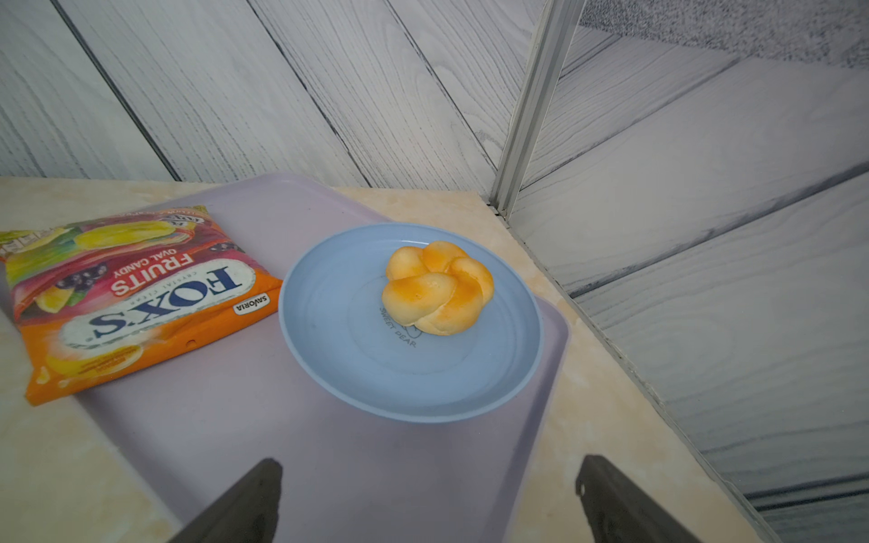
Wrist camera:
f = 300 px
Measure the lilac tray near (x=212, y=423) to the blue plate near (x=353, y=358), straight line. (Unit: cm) Taking depth into account, the lilac tray near (x=212, y=423) and the blue plate near (x=353, y=358) are 7.8 cm apart.
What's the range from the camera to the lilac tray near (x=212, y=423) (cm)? Along the camera's viewing axis, the lilac tray near (x=212, y=423) is 16.1 cm out.
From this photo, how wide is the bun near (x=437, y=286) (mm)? The real-world width of the bun near (x=437, y=286) is close to 78 mm.
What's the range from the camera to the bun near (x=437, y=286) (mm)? The bun near (x=437, y=286) appears at a camera distance of 206 mm.
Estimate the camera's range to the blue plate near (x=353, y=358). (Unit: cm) Relative to the camera, the blue plate near (x=353, y=358) sits at a depth of 19.1 cm.
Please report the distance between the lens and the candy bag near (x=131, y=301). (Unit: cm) The depth of the candy bag near (x=131, y=301) is 17.5 cm.
